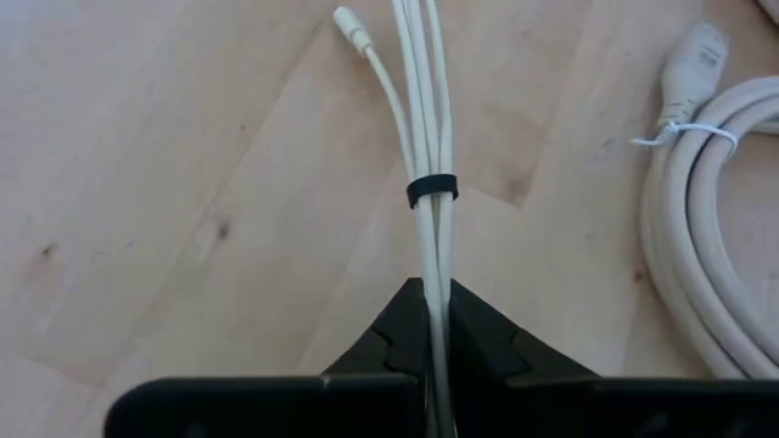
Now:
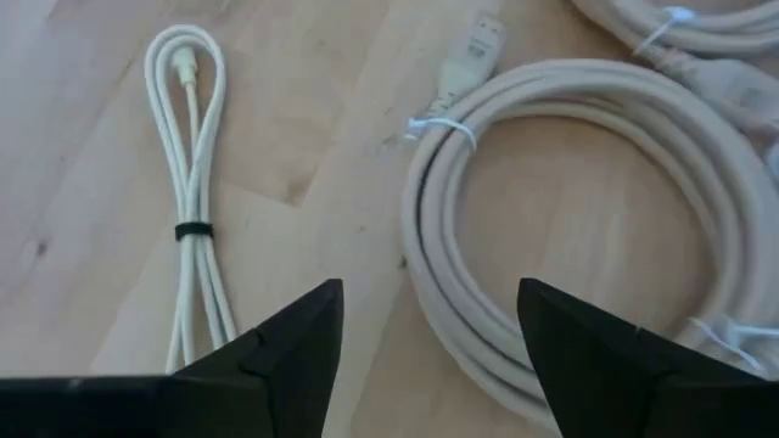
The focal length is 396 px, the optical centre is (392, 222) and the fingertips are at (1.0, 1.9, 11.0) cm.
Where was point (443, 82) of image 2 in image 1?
[677, 87]
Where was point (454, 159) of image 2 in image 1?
[718, 166]
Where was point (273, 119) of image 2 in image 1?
[484, 111]
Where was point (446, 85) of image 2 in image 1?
[682, 91]
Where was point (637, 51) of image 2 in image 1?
out of view
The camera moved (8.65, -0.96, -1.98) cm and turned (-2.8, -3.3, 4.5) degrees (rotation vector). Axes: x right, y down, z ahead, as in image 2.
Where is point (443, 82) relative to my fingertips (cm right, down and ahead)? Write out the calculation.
Match in image 1: (677, 87)
Lens distortion: small
Corrected for the turn = (677, 87) rotated by (2.8, 3.3, -4.5) degrees = (706, 34)
Shift in x = 706 - 443 = 263 px
Pixels from centre = 706 - 392 = 314 px
Depth = (focal length × move right - pixels from centre × move ahead) / shift = (396 × 8.65 - 314 × (-1.98)) / 263 = (3425.4 - (-621.72)) / 263 = 4047.12 / 263 = 15.4 cm
Right of the camera = (x - centre x) × depth / focal length = (443 - 392) × 15.4 / 396 = 2.0 cm
Down from the camera = (y - centre y) × depth / focal length = (82 - 222) × 15.4 / 396 = -5.4 cm
Offset = (right, down, depth) - fingertips = (2.0, -5.4, 15.4) - (1.0, 1.9, 11.0) = (1.0, -7.3, 4.4) cm
Would closing now pinch that exact spot? no
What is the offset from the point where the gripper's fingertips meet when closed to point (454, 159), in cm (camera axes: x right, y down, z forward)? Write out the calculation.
Match in image 1: (718, 166)
Lens distortion: small
Corrected for the turn = (718, 166) rotated by (2.8, 3.3, -4.5) degrees = (755, 115)
Shift in x = 755 - 454 = 301 px
Pixels from centre = 755 - 392 = 363 px
Depth = (focal length × move right - pixels from centre × move ahead) / shift = (396 × 8.65 - 363 × (-1.98)) / 301 = (3425.4 - (-718.74)) / 301 = 4144.14 / 301 = 13.8 cm
Right of the camera = (x - centre x) × depth / focal length = (454 - 392) × 13.8 / 396 = 2.2 cm
Down from the camera = (y - centre y) × depth / focal length = (159 - 222) × 13.8 / 396 = -2.2 cm
Offset = (right, down, depth) - fingertips = (2.2, -2.2, 13.8) - (1.0, 1.9, 11.0) = (1.2, -4.1, 2.8) cm
Would closing now pinch that exact spot? no
